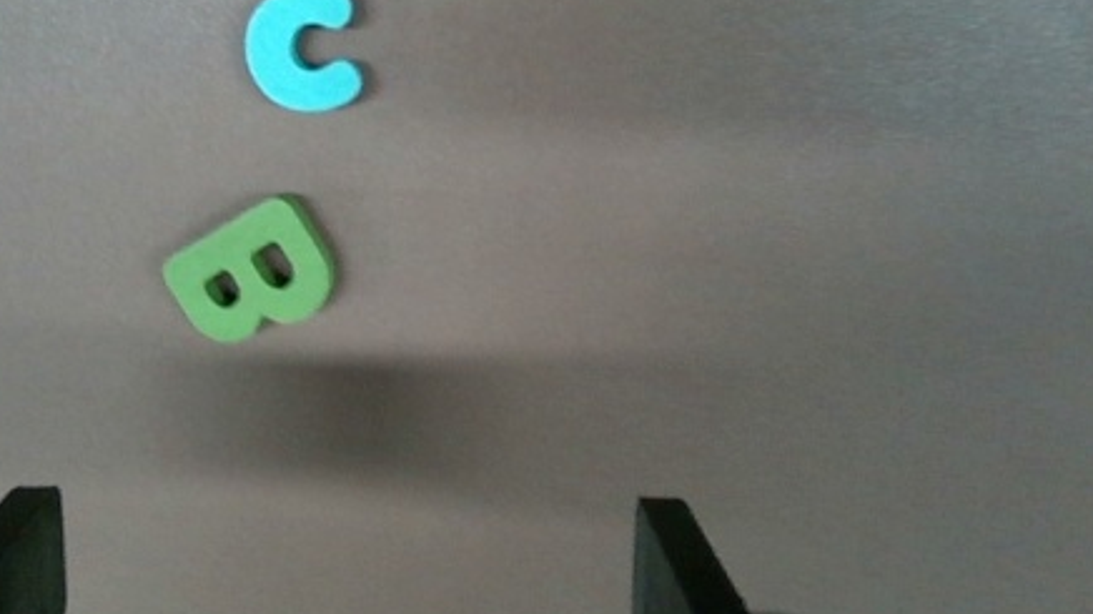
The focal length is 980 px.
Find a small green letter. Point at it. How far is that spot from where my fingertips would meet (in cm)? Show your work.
Where the fingertips would meet: pixel (350, 543), depth ≈ 16.4 cm
Small green letter: pixel (261, 266), depth ≈ 20.1 cm
Ahead = object depth - fingertip depth = 20.1 - 16.4 = 3.7 cm
Right of the fingertips ≈ -2.1 cm
Down from the fingertips ≈ -4.3 cm
Distance = sqrt(ahead^2 + right^2 + down^2) = sqrt(3.7^2 + (-2.1)^2 + (-4.3)^2) = 6.0 cm
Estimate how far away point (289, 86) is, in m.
0.192
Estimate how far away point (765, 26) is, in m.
0.191
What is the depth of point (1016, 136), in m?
0.192
